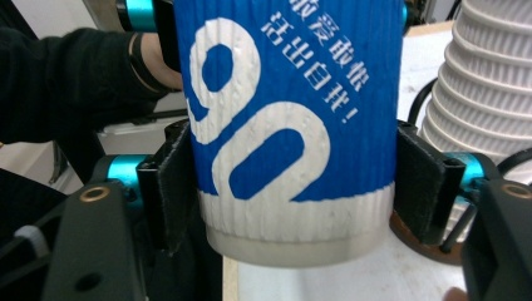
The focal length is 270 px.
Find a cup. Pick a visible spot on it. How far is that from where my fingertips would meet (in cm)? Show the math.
Where the fingertips would meet: pixel (287, 166), depth ~ 11.2 cm
Cup: pixel (290, 60), depth ~ 6.4 cm
Ahead = object depth - fingertip depth = 6.4 - 11.2 = -4.8 cm
Right of the fingertips ~ -0.3 cm
Down from the fingertips ~ -2.8 cm
Total distance = sqrt(ahead**2 + right**2 + down**2) = sqrt((-4.8)**2 + (-0.3)**2 + (-2.8)**2) = 5.6 cm
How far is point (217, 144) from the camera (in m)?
0.07
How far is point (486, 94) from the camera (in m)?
0.15
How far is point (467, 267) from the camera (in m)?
0.07
